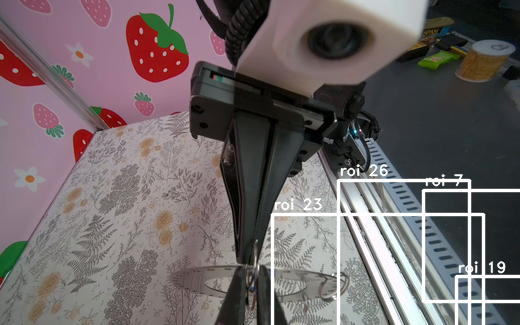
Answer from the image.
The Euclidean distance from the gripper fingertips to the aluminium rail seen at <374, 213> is 0.330 m.
